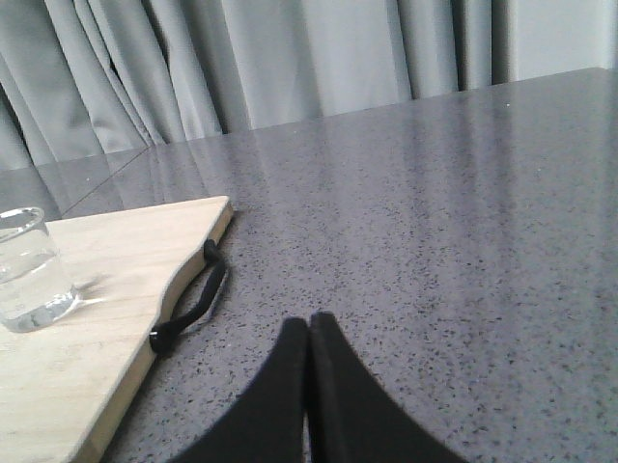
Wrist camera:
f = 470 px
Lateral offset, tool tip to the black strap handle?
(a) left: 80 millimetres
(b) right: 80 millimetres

a

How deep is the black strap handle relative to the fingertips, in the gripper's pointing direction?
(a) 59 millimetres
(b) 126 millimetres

b

